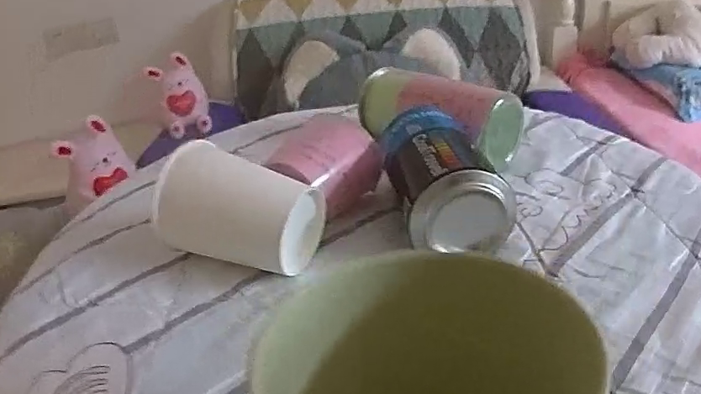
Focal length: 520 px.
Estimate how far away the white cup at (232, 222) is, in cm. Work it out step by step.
Physical size ≈ 5.9 cm
Edges: (217, 258), (258, 165)
Size in the image = √((258 - 217)² + (258 - 165)²) = 102 px
Distance from the camera = focal length × physical size / size in the image = 520 × 5.9 / 102 = 30.1 cm
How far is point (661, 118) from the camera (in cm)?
90.6
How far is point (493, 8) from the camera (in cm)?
106.4
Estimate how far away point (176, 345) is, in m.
0.254
